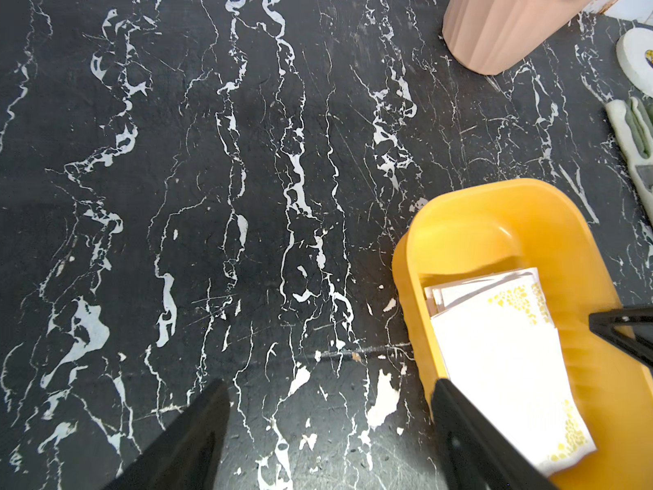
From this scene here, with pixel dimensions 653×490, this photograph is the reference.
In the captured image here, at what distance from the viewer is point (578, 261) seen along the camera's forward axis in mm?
213

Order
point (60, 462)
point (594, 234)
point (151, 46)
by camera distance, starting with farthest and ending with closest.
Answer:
point (594, 234), point (151, 46), point (60, 462)

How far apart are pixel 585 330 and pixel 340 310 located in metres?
0.197

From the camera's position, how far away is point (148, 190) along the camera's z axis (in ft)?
0.766

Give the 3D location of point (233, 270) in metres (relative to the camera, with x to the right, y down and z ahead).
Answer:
(-0.078, 0.019, 0.230)

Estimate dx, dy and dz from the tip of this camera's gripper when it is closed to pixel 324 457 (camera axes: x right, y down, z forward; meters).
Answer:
(-0.004, 0.103, 0.116)

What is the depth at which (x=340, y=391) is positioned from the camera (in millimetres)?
225

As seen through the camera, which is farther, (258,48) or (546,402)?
(258,48)

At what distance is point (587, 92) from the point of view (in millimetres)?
371

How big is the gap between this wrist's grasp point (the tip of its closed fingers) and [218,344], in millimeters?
149

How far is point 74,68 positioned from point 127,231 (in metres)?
0.154

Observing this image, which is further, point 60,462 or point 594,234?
point 594,234

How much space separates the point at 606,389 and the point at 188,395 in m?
0.316

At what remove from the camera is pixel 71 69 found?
9.63 inches

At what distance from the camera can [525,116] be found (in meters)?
0.337

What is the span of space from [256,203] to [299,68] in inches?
5.97

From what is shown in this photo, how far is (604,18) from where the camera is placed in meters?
0.420

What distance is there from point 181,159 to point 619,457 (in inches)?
16.01

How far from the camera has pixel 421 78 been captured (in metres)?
0.318

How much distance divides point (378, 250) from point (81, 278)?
0.786 ft

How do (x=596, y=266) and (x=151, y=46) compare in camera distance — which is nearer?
(x=596, y=266)

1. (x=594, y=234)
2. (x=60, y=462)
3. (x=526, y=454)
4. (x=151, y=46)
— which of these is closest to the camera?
(x=60, y=462)

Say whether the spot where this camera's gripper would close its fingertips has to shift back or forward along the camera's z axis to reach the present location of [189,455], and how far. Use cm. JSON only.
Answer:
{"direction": "back", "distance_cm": 2.6}

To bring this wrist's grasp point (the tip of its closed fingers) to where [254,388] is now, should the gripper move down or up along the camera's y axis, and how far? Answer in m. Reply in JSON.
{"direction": "down", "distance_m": 0.054}

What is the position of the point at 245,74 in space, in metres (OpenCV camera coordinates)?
(-0.081, -0.162, 0.276)

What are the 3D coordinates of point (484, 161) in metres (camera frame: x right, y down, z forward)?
(0.181, -0.090, 0.308)

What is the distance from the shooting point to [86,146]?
0.762ft
